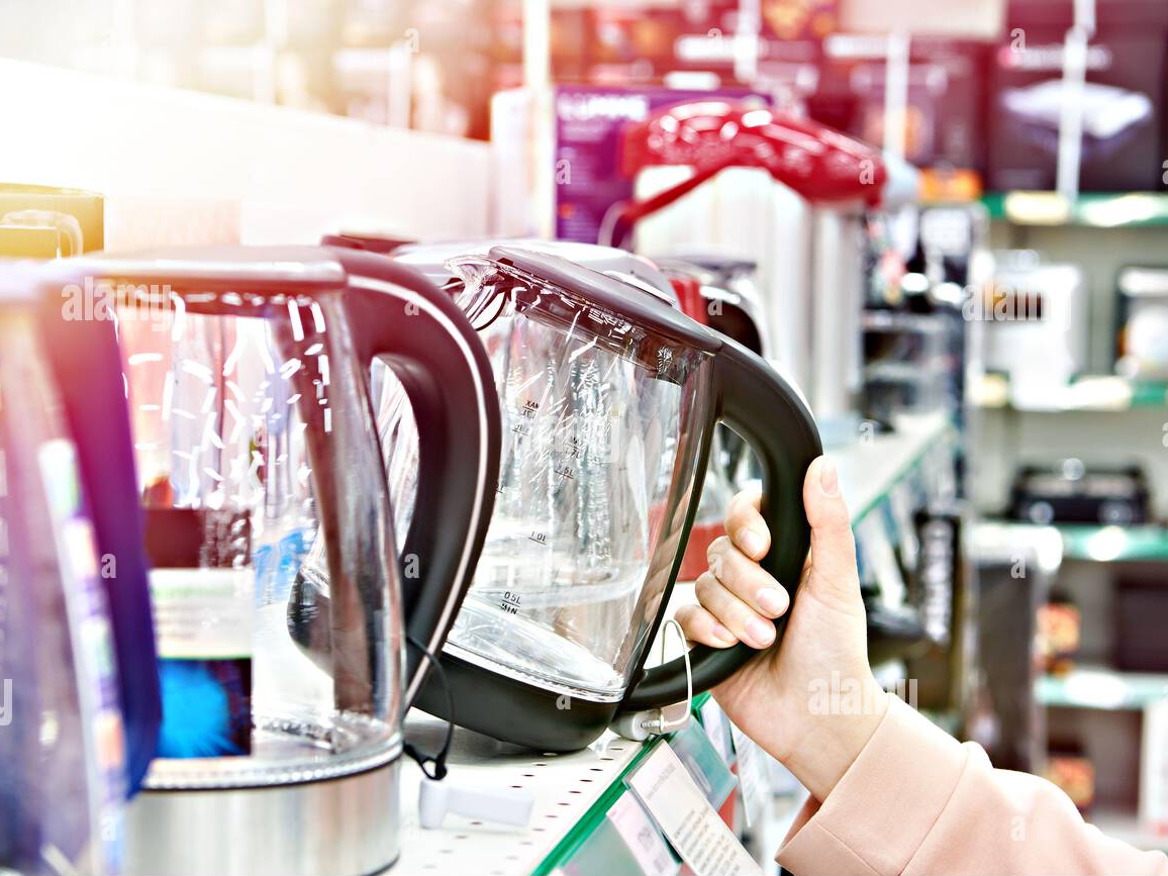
Give an estimate of the distance between the electric kettle at x=254, y=537 and the black kettle lid at x=611, y=296. [meters] -> approx. 0.212 m
Which is farther out, the pink sleeve or the electric kettle at x=254, y=537? -> the pink sleeve
Find the real distance, not the image one, between the pink sleeve at x=950, y=816 and the black kettle handle at x=443, y=432. [meters] -> approx. 0.413 m
The price tag at x=688, y=816 is how far from the camera? [meters] -> approx. 1.094 m
